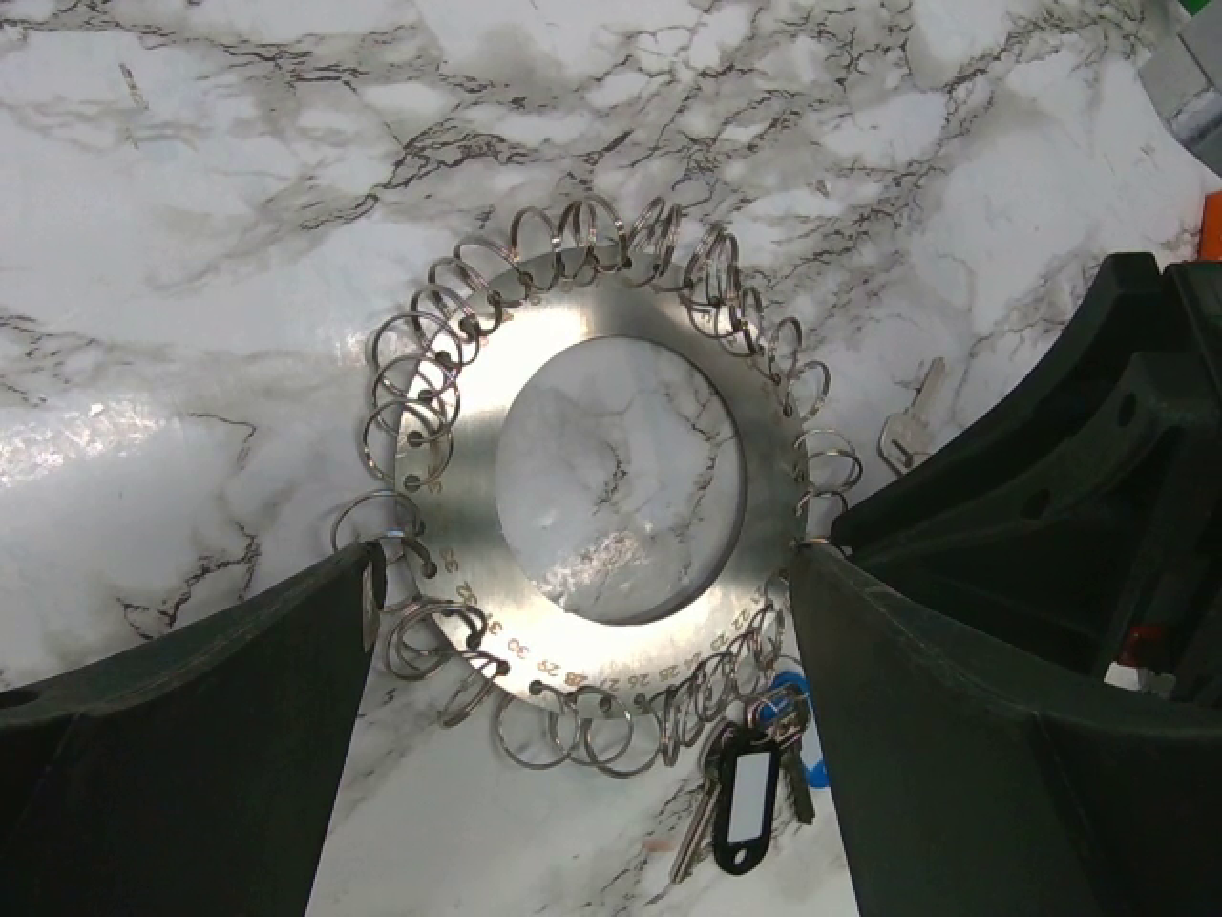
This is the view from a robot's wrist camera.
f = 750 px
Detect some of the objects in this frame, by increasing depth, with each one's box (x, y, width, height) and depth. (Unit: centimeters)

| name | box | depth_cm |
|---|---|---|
| orange object | [1117, 625, 50, 42] | 19.7 |
| small metal key ring | [399, 596, 90, 61] | 19.9 |
| small metal key ring | [439, 650, 71, 78] | 20.0 |
| metal ring plate | [412, 273, 388, 432] | 21.1 |
| silver key | [670, 722, 65, 163] | 23.7 |
| small metal key ring | [693, 651, 42, 73] | 24.5 |
| black key tag | [712, 728, 69, 147] | 24.6 |
| silver key | [781, 730, 34, 95] | 25.7 |

